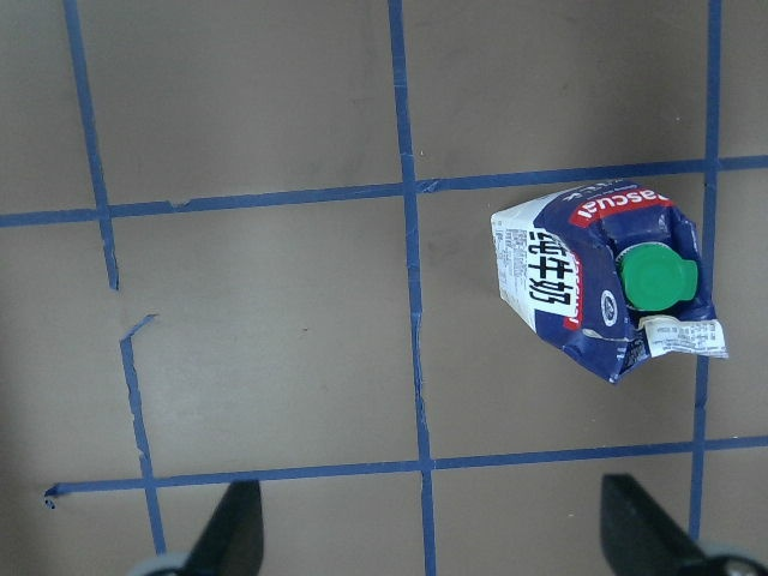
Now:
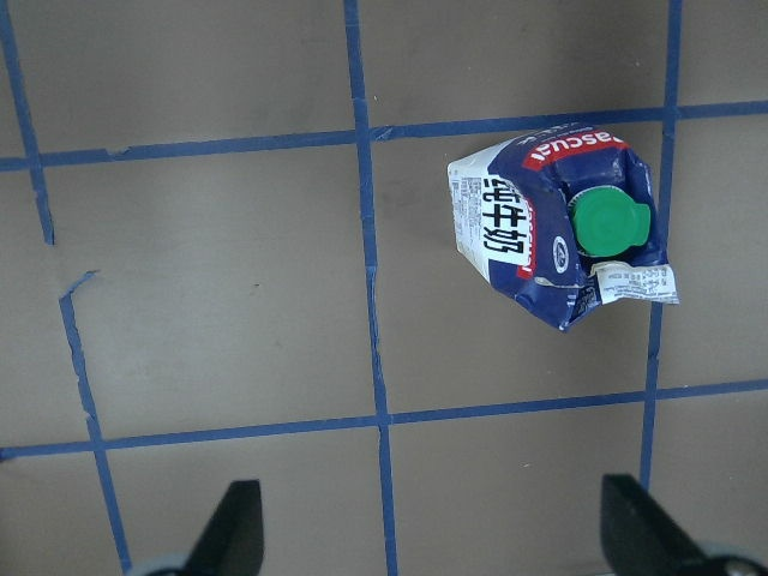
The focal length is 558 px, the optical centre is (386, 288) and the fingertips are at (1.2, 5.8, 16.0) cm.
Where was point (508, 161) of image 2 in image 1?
[554, 216]
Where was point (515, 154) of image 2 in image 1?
[561, 210]
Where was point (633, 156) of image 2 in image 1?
[678, 213]
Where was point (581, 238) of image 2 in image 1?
[629, 293]
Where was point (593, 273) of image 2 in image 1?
[641, 326]
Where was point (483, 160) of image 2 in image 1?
[528, 213]
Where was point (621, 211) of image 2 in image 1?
[668, 267]
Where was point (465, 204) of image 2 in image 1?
[509, 254]
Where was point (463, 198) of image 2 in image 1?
[508, 249]
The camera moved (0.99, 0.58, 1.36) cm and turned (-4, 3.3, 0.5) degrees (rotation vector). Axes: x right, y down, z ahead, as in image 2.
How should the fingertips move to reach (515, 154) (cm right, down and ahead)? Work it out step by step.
Match in image 1: (561, 210)
Lens distortion: small, but the point shifts too little to triangulate reliably
Depth ≈ 29.6 cm
Right of the camera = (x − centre x) × depth / focal length = (515 − 386) × 29.6 / 558 = 6.8 cm
Down from the camera = (y − centre y) × depth / focal length = (154 − 288) × 29.6 / 558 = -7.1 cm
From the fingertips = (right, down, depth) − fingertips = (6.8, -7.1, 29.6) − (1.2, 5.8, 16.0) = (5.6, -12.9, 13.6) cm
Would the fingertips close on that exact spot? no
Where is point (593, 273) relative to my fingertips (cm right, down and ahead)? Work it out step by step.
Match in image 1: (641, 326)
Lens distortion: small
With the camera's turn undone = (641, 326) rotated by (4, -3.3, -0.5) degrees = (603, 285)
Disparity in y = 285 − 273 = 12 px
Pixels from centre = 285 − 288 = -3 px
Depth = (focal length × move down − pixels from centre × move ahead) / disparity = (558 × 0.58 − (-3) × 1.36) / 12 = (323.64 − (-4.08)) / 12 = 327.72 / 12 = 27.3 cm
Right of the camera = (x − centre x) × depth / focal length = (593 − 386) × 27.3 / 558 = 10.1 cm
Down from the camera = (y − centre y) × depth / focal length = (273 − 288) × 27.3 / 558 = -0.7 cm
From the fingertips = (right, down, depth) − fingertips = (10.1, -0.7, 27.3) − (1.2, 5.8, 16.0) = (8.9, -6.5, 11.3) cm
Would the fingertips close on that exact spot? no
